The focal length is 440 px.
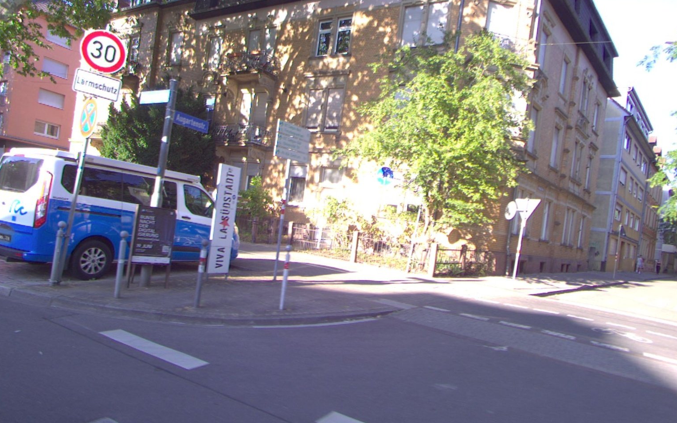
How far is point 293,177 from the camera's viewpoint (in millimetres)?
21765

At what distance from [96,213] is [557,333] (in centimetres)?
810

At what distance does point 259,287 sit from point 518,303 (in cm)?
640

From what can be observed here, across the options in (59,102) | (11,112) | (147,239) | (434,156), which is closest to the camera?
(147,239)

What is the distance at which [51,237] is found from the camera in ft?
23.3

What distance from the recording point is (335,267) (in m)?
13.8

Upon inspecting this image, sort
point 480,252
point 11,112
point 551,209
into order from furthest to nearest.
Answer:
point 11,112 → point 551,209 → point 480,252

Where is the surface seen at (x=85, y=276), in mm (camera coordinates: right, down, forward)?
(-4220, 1039, 7409)

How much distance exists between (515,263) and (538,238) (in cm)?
277

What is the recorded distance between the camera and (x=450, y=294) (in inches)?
426

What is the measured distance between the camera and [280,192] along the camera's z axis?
72.2ft

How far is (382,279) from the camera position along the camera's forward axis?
12328 mm

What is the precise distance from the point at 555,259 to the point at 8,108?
45.4 meters

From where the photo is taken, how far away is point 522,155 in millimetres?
16496

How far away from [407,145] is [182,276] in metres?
7.80

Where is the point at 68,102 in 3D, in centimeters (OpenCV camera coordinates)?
(-2612, -1011, 4352)

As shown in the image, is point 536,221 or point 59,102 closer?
point 536,221

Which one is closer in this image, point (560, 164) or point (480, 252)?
point (480, 252)

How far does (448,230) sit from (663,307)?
26.6 feet

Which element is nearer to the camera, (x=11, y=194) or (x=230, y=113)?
(x=11, y=194)

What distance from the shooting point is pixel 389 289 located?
1040 cm

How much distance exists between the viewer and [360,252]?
19.0m

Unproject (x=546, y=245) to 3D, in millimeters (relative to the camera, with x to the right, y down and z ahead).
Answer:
(10574, 1680, 21799)
